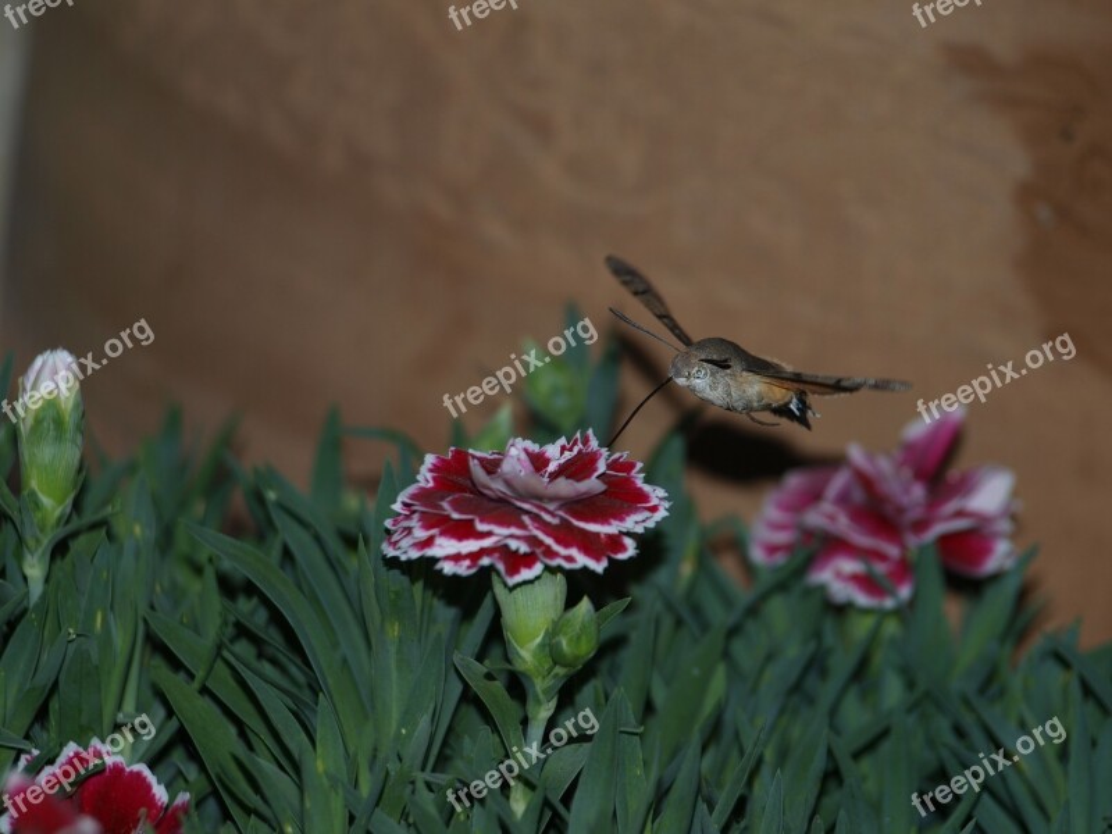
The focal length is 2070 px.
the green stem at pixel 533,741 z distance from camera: 33.3 cm.
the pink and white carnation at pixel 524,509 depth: 31.0 cm.
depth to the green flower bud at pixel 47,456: 35.0 cm.
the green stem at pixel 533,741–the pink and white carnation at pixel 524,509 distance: 4.5 cm.
